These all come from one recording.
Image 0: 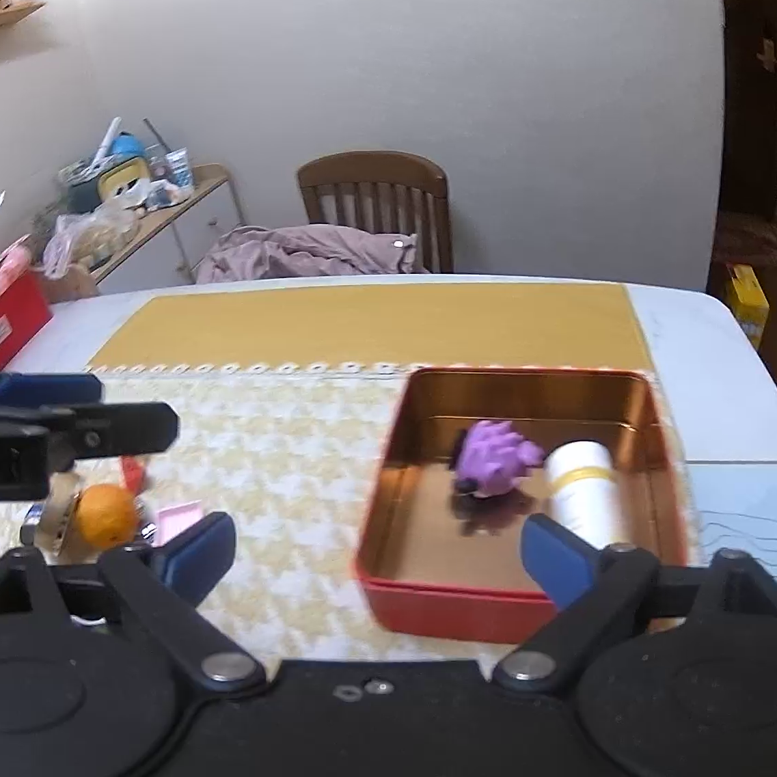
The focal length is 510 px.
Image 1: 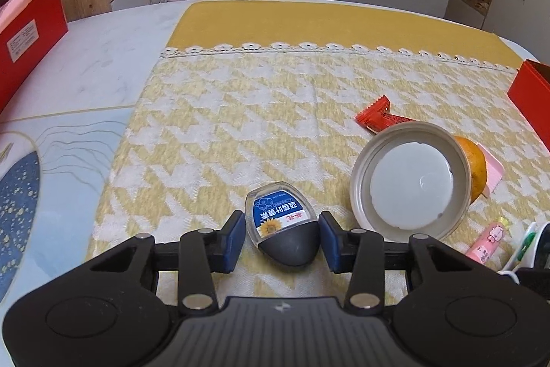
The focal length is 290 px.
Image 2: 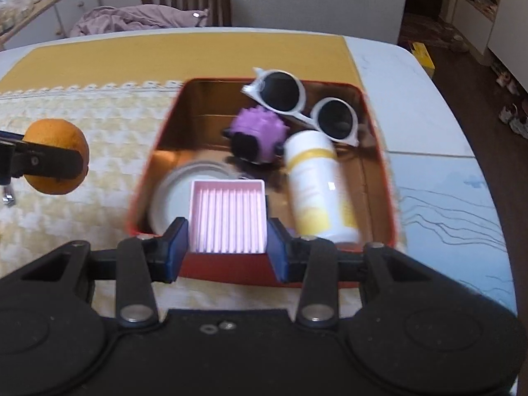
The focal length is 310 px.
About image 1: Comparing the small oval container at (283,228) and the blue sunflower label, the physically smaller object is the blue sunflower label.
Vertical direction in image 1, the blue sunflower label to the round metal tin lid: up.
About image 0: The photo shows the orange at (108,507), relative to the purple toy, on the left.
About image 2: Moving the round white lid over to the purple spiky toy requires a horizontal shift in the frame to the right.
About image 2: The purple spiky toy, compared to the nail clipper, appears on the right side in the image.
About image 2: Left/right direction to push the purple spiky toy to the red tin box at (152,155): left.
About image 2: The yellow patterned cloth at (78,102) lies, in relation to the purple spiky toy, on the left side of it in the image.
